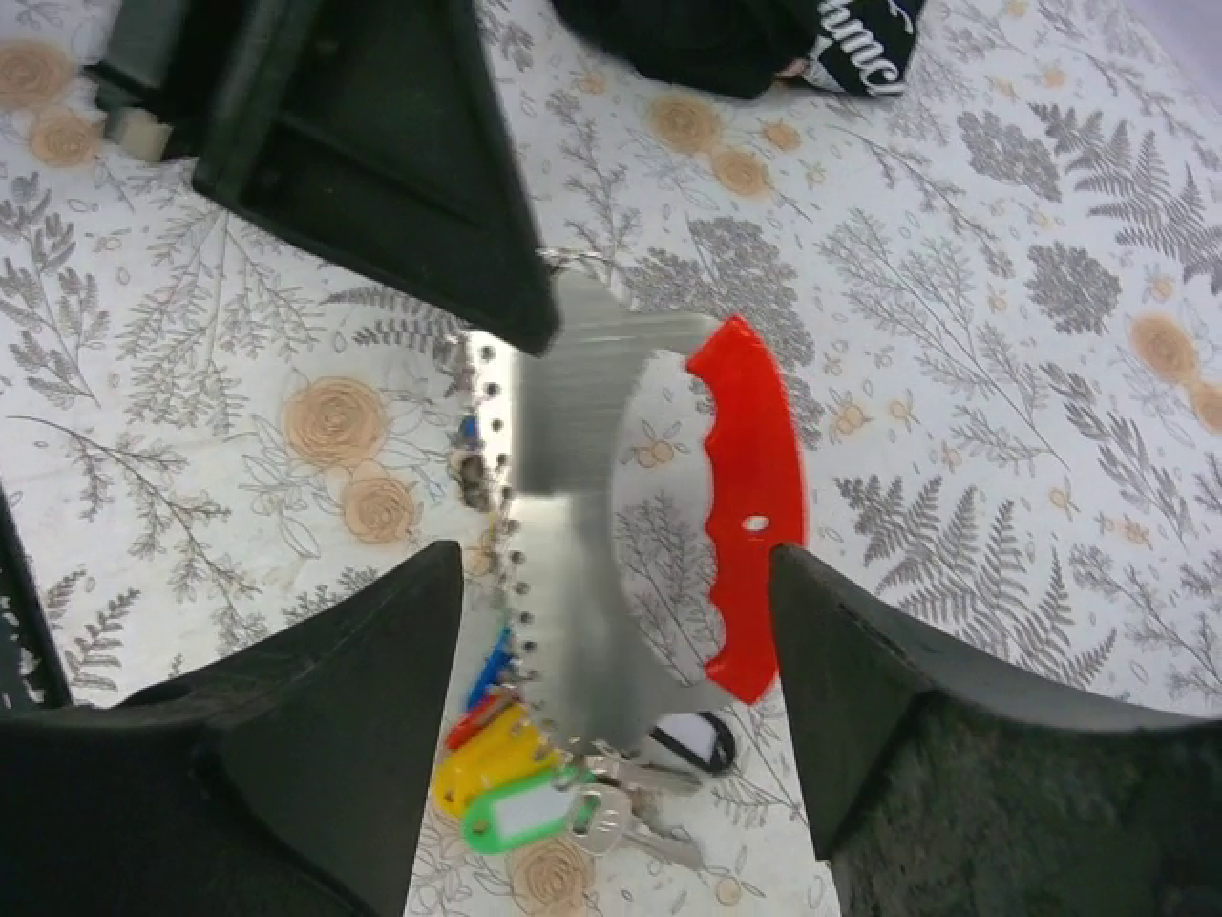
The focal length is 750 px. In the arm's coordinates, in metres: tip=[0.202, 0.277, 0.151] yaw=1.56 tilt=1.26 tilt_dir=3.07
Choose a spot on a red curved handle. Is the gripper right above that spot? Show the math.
Red curved handle: at (753, 449)
Where the gripper would land: (569, 627)
Gap right in the image ≈ 0.044 m
Gap up in the image ≈ 0.040 m
Image right, in the arm's axes = (cos(yaw), sin(yaw)) = (cos(1.56), sin(1.56)) = (0.011, 1.000)
Image up, in the arm's axes = (-sin(yaw), cos(yaw)) = (-1.000, 0.011)
Move = gap right × image right + gap up × image up = 0.044 × (0.011, 1.000) + 0.040 × (-1.000, 0.011) = (-0.040, 0.044) m
Goal = tip + move = (0.202, 0.277) + (-0.040, 0.044) = (0.162, 0.321) m
Length of the move = √((-0.040)² + 0.044²) = 0.059 m
Lined up (within 0.02 m)? 0.059 ≥ 0.02, so no
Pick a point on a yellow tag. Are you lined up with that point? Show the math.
Yellow tag: at (510, 749)
Where the gripper would land: (569, 627)
Gap right in the image ≈ -0.013 m
Gap up in the image ≈ -0.033 m
Image right, in the arm's axes = (cos(yaw), sin(yaw)) = (cos(1.56), sin(1.56)) = (0.011, 1.000)
Image up, in the arm's axes = (-sin(yaw), cos(yaw)) = (-1.000, 0.011)
Move = gap right × image right + gap up × image up = -0.013 × (0.011, 1.000) + (-0.033) × (-1.000, 0.011) = (0.033, -0.013) m
Goal = tip + move = (0.202, 0.277) + (0.033, -0.013) = (0.235, 0.264) m
Length of the move = √(0.033² + (-0.013)²) = 0.035 m
Lined up (within 0.02 m)? 0.035 ≥ 0.02, so no
